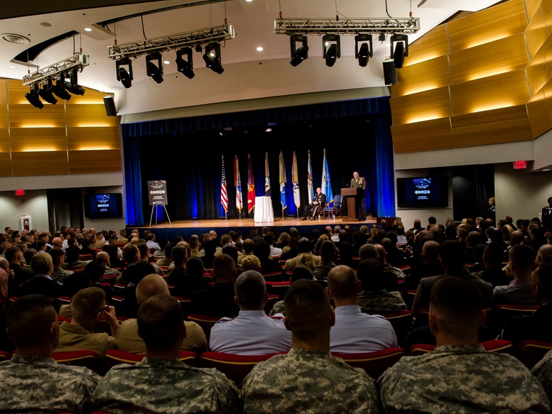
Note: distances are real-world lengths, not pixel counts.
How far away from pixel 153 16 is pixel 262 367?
370 inches

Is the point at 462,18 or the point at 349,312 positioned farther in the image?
the point at 462,18

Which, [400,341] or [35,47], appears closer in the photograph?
[400,341]

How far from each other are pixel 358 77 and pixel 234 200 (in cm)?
756

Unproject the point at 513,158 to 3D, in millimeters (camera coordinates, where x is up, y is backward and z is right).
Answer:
(1194, -11330, 5773)

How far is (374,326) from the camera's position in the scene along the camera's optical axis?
2.50 metres

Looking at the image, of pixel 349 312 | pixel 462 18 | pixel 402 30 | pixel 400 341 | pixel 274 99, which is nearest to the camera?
pixel 349 312

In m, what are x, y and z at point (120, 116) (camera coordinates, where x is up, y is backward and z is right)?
(3.15, -15.38, -5.43)

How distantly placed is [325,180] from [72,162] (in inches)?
347

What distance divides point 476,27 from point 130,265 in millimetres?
10664

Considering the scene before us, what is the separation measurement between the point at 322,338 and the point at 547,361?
2.83 feet

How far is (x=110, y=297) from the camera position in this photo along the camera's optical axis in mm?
4055

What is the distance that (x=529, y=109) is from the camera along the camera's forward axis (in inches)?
422

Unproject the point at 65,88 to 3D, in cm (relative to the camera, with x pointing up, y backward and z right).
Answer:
(285, -1052, -506)

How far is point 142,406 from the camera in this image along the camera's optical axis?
157 cm

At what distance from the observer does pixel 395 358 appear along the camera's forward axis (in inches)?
85.1

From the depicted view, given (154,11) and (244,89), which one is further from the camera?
(244,89)

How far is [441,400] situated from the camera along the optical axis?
1.55m

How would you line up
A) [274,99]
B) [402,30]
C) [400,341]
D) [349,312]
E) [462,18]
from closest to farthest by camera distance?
1. [349,312]
2. [400,341]
3. [402,30]
4. [462,18]
5. [274,99]

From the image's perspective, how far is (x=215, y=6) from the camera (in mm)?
9110

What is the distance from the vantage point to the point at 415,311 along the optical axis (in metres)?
3.33

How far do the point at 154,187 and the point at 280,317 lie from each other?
13316 millimetres

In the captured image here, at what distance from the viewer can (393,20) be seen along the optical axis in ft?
29.9
